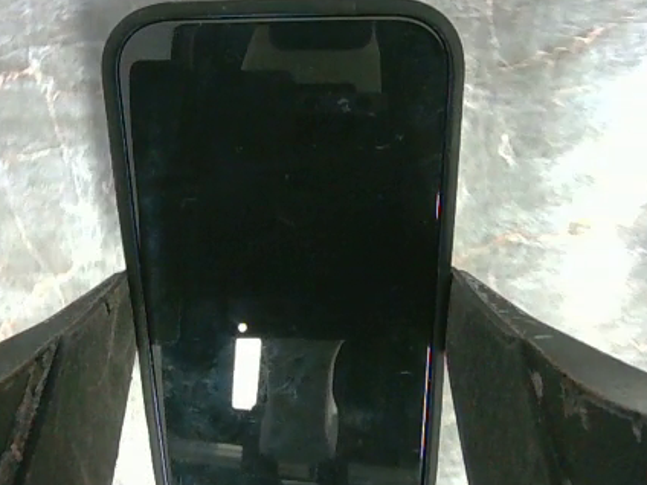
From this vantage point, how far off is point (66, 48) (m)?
0.149
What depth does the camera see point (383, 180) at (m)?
0.132
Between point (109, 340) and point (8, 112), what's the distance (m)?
0.077
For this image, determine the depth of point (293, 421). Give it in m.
0.154
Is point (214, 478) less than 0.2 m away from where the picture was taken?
yes
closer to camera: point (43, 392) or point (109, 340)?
point (43, 392)
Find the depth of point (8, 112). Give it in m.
0.154
